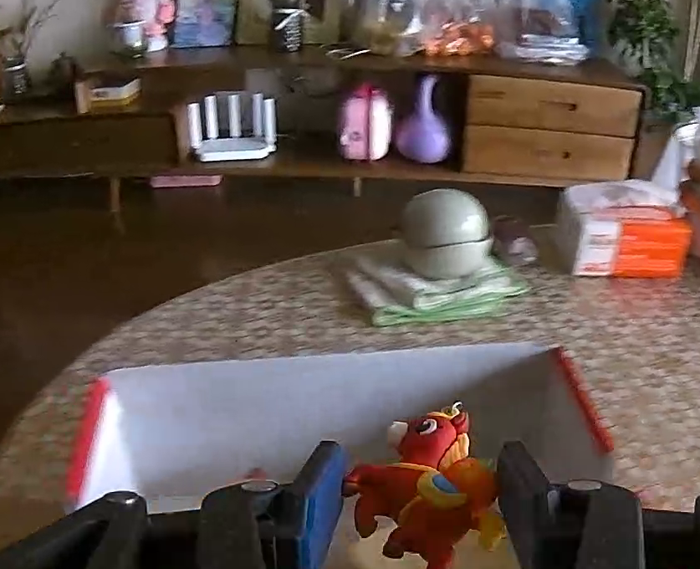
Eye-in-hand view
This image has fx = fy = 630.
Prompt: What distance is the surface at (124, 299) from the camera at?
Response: 159.8 cm

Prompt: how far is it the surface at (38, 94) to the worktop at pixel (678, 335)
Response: 215.6 cm

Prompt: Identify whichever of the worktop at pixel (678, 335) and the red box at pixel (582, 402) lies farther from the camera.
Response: the worktop

